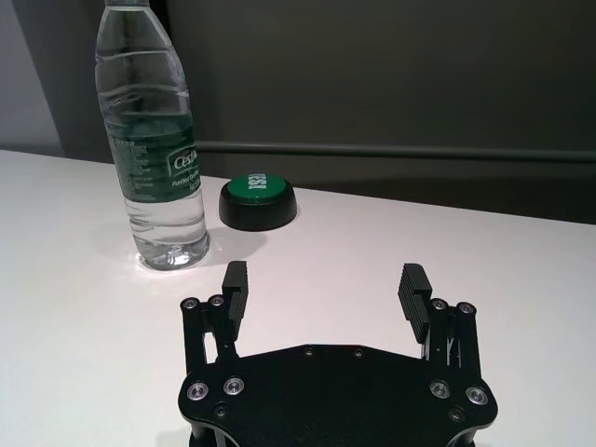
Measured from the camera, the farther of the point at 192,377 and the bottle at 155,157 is the bottle at 155,157.
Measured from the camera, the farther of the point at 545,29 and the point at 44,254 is the point at 545,29.
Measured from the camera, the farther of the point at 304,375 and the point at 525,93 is the point at 525,93.
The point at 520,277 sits 0.305 m from the camera.
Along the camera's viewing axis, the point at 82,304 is 0.276 m out.
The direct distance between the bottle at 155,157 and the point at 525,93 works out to 0.787 m.
